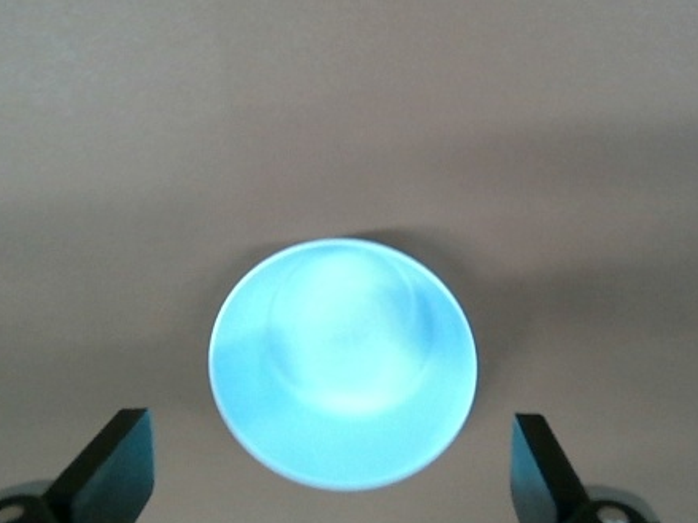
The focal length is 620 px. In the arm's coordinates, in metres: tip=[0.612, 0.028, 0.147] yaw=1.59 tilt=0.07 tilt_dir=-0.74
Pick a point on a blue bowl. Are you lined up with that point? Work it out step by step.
Blue bowl: at (344, 355)
Going straight down, the gripper lands at: (367, 273)
Offset right in the image: about -0.013 m
Offset up in the image: about -0.045 m
Image right, in the arm's axes = (cos(yaw), sin(yaw)) = (cos(1.59), sin(1.59)) = (-0.019, 1.000)
Image up, in the arm's axes = (-sin(yaw), cos(yaw)) = (-1.000, -0.019)
Move = offset right * image right + offset up * image up = -0.013 * (-0.019, 1.000) + (-0.045) * (-1.000, -0.019) = (0.045, -0.012) m
Goal = tip + move = (0.612, 0.028) + (0.045, -0.012) = (0.657, 0.016) m
Distance to move = sqrt(0.045^2 + (-0.012)^2) = 0.047 m
Lined up (within 0.02 m)? 0.047 >= 0.02, so no
